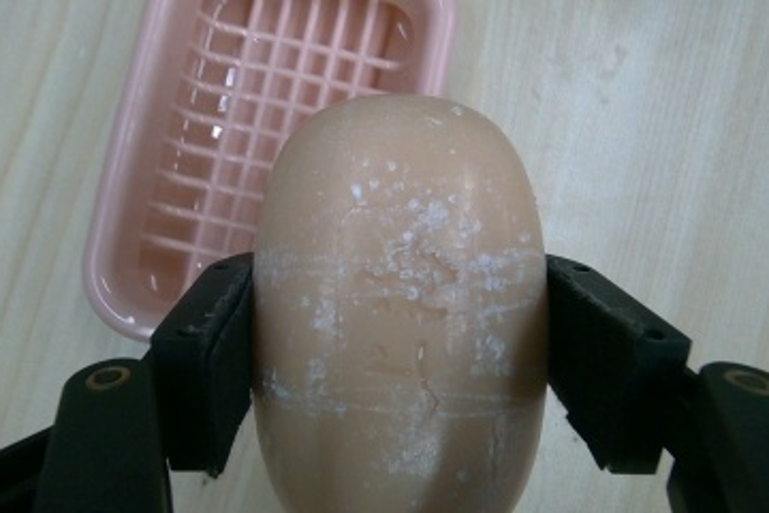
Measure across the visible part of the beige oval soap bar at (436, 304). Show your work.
Real size ≈ 5.0 cm
Opposite edges: (257, 304), (545, 304)
Apparent size = 545 - 257 = 288 px
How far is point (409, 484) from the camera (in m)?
0.071
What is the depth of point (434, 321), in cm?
7.3
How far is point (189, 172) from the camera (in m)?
0.141
